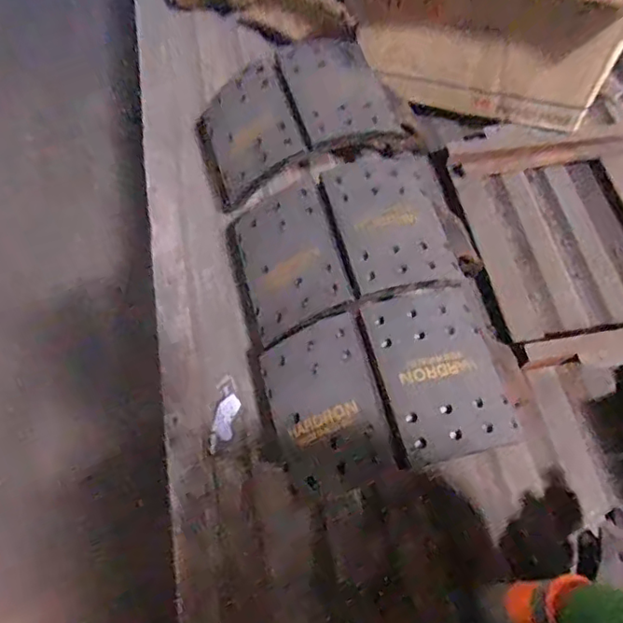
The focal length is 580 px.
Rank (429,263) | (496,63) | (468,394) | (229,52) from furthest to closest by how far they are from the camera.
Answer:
(229,52), (496,63), (429,263), (468,394)

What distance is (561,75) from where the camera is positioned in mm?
890

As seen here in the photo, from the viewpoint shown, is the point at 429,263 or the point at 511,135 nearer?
the point at 429,263

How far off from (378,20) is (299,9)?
23.9 centimetres

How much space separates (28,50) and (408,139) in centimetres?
153.5

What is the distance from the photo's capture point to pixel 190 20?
3.639 ft

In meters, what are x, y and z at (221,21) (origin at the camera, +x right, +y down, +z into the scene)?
(-0.173, -0.555, 1.110)

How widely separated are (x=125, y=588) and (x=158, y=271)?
2.616ft

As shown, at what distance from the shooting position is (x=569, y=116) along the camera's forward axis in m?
0.933

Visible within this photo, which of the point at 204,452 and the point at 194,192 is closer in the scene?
the point at 204,452

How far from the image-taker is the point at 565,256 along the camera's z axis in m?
0.921

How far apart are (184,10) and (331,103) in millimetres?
459

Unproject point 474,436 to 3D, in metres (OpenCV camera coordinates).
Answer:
(0.179, 0.138, 0.635)

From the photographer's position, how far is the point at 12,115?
1849 mm

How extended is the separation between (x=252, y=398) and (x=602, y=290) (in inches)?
22.34

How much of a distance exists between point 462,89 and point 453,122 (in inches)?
2.27

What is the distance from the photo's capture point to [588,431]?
799mm

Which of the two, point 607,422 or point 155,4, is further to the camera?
point 155,4

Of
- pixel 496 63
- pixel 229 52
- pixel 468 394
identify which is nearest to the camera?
pixel 468 394

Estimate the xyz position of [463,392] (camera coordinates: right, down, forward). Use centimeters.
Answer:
(17.3, 9.1, 65.6)

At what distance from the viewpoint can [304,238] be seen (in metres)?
0.762

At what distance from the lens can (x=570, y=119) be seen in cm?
93.7

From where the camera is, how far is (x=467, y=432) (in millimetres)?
637
